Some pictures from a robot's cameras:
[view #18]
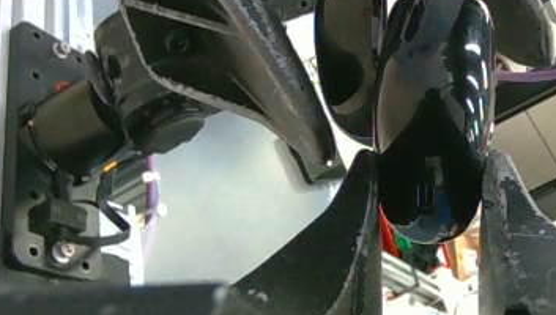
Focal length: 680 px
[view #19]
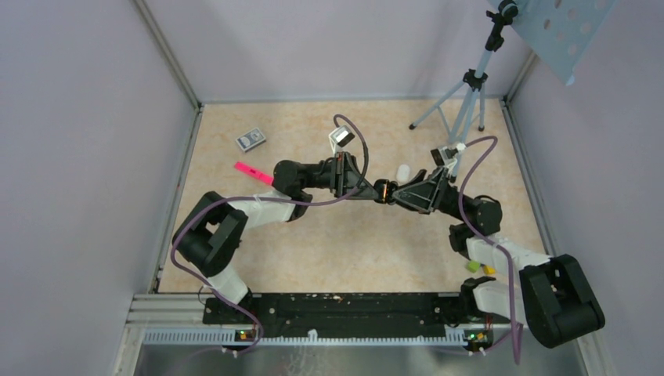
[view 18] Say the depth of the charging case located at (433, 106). 11.7 centimeters.
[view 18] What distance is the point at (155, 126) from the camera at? 45.9 centimeters.
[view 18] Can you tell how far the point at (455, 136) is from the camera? 11.8 centimeters.
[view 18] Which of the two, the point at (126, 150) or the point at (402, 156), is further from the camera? The point at (126, 150).
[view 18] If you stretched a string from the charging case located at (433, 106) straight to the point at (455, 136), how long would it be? 0.7 centimeters.
